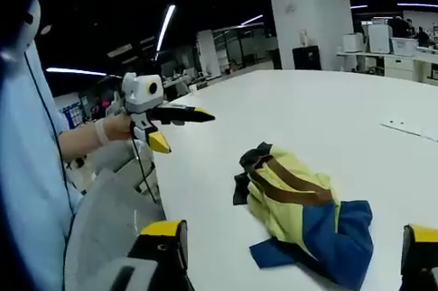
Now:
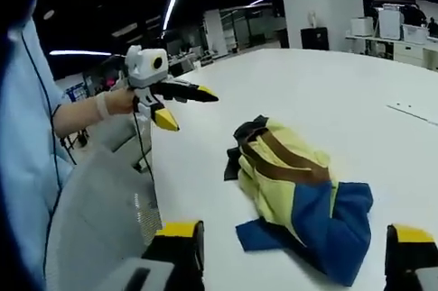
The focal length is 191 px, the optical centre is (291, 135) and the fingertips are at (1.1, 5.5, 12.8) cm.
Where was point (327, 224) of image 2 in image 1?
[334, 239]
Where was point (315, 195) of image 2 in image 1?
[321, 214]
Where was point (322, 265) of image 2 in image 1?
[333, 275]
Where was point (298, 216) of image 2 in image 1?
[308, 234]
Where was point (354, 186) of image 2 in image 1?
[355, 204]
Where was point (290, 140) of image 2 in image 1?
[294, 165]
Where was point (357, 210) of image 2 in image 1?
[359, 225]
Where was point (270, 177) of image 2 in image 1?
[279, 201]
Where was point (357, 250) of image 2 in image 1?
[362, 259]
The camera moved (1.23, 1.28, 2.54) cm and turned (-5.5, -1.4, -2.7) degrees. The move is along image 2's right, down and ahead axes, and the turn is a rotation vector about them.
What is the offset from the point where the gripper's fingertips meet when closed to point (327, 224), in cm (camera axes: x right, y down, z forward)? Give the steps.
Match in image 1: (334, 239)
Lens distortion: too large to triangulate
Depth by eye ~ 17.3 cm
Right of the camera ~ 3.6 cm
Down from the camera ~ 8.9 cm
Offset = (right, down, depth) - fingertips = (3.6, 8.9, 17.3) - (1.1, 5.5, 12.8) = (2.5, 3.4, 4.5) cm
Would closing now pinch that exact spot? no
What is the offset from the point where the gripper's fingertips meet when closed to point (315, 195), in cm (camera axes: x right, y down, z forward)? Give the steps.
Match in image 1: (321, 214)
Lens distortion: small
Without the rotation = (321, 214) rotated by (5.5, 1.4, 2.7) degrees = (321, 195)
Shift in x = 321 - 315 = 6 px, too small to triangulate
Depth by eye ~ 19.9 cm
Right of the camera ~ 2.6 cm
Down from the camera ~ 6.5 cm
Offset = (right, down, depth) - fingertips = (2.6, 6.5, 19.9) - (1.1, 5.5, 12.8) = (1.5, 1.0, 7.1) cm
Would closing now pinch that exact spot? no
